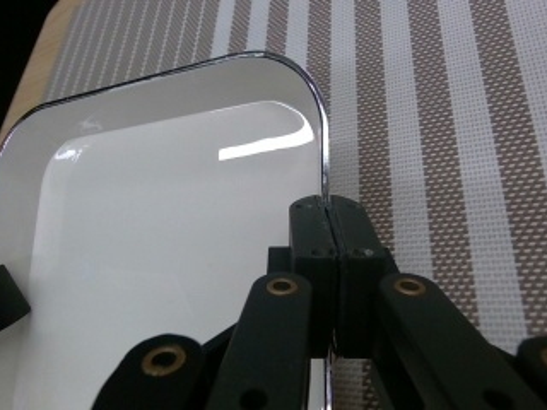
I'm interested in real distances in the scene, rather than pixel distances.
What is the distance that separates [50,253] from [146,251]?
2.25 inches

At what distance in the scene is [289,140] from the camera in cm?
12.9

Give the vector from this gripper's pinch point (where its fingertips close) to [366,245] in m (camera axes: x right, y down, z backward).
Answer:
(0.004, 0.002, 0.036)

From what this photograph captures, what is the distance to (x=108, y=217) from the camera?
0.543 feet

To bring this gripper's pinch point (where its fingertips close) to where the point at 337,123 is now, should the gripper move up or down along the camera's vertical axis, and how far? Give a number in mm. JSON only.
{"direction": "up", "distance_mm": 39}

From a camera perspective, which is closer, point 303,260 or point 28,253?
point 303,260

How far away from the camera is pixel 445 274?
0.358 ft

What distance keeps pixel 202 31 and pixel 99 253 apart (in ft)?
0.436

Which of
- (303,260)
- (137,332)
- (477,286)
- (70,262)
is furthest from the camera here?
(70,262)

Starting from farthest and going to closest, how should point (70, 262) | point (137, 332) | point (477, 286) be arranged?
point (70, 262), point (137, 332), point (477, 286)

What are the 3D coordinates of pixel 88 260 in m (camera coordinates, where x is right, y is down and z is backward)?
(-0.079, 0.024, -0.164)

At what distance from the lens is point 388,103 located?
139 millimetres

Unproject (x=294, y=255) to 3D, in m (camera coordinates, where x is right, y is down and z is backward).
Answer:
(0.004, 0.010, -0.073)

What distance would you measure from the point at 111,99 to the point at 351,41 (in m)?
0.105

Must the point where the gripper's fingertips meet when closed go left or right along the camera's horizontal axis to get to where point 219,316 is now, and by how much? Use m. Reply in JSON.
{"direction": "left", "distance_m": 0.032}

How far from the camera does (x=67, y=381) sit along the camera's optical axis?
0.486ft

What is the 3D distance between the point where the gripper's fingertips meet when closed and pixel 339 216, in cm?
2.3

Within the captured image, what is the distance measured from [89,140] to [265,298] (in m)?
0.153

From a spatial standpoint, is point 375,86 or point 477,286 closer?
point 477,286

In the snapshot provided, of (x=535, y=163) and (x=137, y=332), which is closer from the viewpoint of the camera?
(x=535, y=163)

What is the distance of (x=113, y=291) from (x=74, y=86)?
171 mm

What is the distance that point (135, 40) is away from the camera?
241 mm

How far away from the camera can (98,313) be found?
0.151 metres

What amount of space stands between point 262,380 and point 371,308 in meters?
0.033

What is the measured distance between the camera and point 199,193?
5.59 inches

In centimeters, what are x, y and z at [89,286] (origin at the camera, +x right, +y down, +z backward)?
(-7.6, 3.4, -15.8)

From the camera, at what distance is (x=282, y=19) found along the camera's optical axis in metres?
0.184
